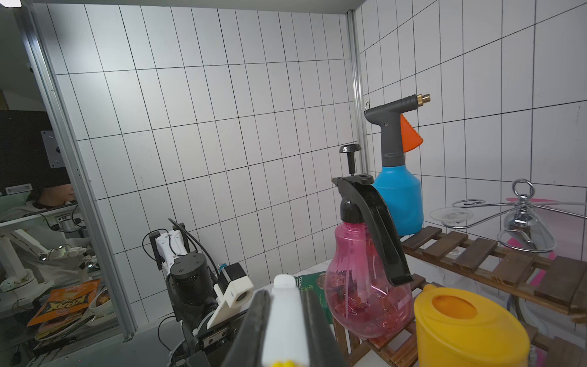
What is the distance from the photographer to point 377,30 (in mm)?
787

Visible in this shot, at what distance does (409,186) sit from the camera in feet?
1.28

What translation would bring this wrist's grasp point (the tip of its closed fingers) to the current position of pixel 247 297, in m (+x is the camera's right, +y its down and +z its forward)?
(-0.061, 0.115, 0.227)

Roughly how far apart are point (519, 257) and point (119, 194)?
91.0 cm

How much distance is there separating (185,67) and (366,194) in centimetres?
68.3

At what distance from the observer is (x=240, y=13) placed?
72.1 centimetres

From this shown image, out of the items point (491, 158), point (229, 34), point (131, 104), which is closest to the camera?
point (491, 158)

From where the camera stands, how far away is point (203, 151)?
71.3cm

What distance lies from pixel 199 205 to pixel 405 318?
65.3 centimetres

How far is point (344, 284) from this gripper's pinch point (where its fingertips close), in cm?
28.0

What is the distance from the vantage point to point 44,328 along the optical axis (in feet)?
2.27

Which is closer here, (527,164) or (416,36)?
(527,164)

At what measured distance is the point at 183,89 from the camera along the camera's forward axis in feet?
2.19

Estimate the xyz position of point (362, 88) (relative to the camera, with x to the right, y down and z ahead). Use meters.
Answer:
(0.341, -0.396, 0.915)

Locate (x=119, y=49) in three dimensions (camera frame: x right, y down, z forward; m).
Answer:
(-0.482, -0.363, 0.593)

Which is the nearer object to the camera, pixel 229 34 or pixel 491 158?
pixel 491 158

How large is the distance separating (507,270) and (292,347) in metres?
0.37

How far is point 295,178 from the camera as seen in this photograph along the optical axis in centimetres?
87.1

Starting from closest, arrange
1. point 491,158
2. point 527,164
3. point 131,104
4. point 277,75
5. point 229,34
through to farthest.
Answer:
1. point 527,164
2. point 491,158
3. point 131,104
4. point 229,34
5. point 277,75

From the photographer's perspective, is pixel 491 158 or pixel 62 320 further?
pixel 62 320

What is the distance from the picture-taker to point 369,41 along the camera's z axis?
82.9 centimetres

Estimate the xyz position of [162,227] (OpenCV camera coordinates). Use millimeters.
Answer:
(-414, 137, 688)

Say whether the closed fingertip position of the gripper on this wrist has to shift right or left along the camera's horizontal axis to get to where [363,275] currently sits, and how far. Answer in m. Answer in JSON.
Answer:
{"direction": "right", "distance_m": 0.124}

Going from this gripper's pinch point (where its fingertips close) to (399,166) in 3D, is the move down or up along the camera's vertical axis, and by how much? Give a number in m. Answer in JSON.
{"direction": "up", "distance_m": 0.082}

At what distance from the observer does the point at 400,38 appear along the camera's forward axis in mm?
710

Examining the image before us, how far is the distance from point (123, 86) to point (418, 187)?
81.2cm

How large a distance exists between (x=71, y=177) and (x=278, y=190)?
0.62 meters
